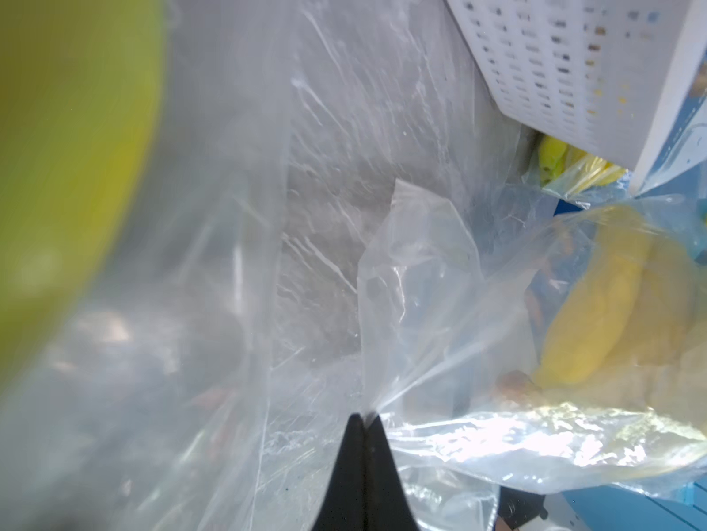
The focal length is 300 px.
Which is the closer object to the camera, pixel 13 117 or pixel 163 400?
pixel 13 117

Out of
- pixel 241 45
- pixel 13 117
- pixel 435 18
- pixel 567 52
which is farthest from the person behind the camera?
pixel 435 18

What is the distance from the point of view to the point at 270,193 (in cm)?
11.9

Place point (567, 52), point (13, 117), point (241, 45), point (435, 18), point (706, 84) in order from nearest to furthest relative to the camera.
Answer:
1. point (13, 117)
2. point (241, 45)
3. point (567, 52)
4. point (435, 18)
5. point (706, 84)

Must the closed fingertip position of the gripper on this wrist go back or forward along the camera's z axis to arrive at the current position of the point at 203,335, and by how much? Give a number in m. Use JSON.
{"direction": "forward", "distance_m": 0.024}

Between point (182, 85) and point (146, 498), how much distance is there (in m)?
0.150

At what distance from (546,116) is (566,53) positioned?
70mm

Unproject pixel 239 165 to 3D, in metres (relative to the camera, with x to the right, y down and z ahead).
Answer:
(-0.040, -0.033, 0.106)

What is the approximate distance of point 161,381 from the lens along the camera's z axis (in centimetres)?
11.5

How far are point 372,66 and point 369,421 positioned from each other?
0.134 meters

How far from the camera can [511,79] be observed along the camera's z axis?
16.6 cm

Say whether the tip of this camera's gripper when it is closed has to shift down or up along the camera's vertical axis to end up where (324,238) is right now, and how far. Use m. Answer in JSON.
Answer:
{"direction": "up", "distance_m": 0.061}

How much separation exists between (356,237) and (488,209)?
0.660 feet

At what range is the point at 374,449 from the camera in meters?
0.078

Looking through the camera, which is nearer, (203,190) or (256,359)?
(203,190)

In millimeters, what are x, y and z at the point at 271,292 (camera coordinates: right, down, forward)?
(-37, 11, 137)

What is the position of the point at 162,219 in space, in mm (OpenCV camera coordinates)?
(-60, -14, 96)

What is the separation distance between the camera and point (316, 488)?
0.238 metres

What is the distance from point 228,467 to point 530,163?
1.334 feet

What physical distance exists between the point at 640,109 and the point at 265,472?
0.251 meters

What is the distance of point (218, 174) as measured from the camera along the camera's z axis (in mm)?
102

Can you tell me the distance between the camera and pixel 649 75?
0.095m

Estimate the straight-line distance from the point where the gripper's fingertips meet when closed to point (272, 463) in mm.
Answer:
121

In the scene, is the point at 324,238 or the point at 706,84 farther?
the point at 706,84

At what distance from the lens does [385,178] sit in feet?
0.544

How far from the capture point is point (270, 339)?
0.481 ft

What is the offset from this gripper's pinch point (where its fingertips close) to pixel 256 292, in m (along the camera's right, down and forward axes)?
(-0.046, -0.038, 0.035)
